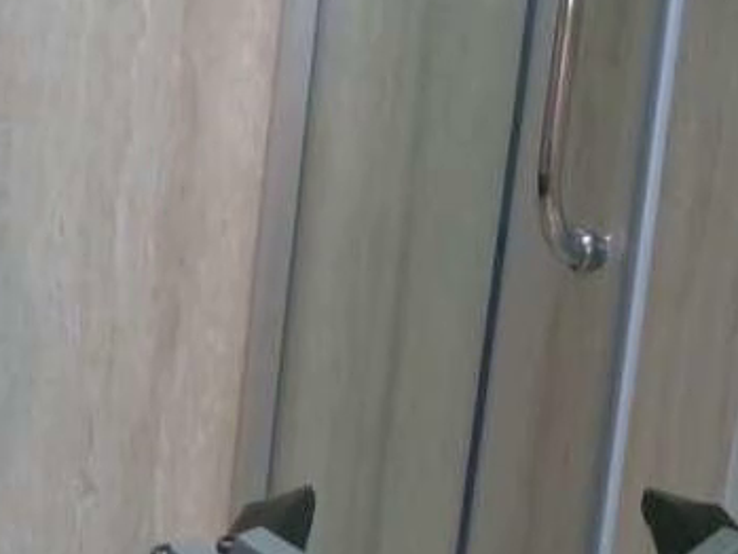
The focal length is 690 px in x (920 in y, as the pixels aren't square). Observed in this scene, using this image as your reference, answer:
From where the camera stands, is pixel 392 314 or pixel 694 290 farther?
pixel 694 290

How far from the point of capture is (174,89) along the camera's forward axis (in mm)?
671

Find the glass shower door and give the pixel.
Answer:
(462, 187)

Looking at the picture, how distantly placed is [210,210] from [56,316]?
0.508ft

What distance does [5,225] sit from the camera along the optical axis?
631 millimetres

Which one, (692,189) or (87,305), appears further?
(692,189)

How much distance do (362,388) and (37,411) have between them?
1.013 feet

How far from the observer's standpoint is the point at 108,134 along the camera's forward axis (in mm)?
654

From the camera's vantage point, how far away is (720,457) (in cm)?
109.1

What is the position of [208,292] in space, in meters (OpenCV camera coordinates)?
(-0.158, 0.012, 0.709)

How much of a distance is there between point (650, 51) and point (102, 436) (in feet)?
1.862

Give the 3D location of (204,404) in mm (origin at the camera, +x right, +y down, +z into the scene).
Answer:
(-165, 98, 723)

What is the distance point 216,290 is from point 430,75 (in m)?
0.284

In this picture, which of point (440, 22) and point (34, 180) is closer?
point (34, 180)

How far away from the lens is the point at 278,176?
704 mm

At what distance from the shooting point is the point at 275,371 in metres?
0.710

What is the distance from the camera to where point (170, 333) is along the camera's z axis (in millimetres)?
699

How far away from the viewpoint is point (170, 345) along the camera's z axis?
0.701 m
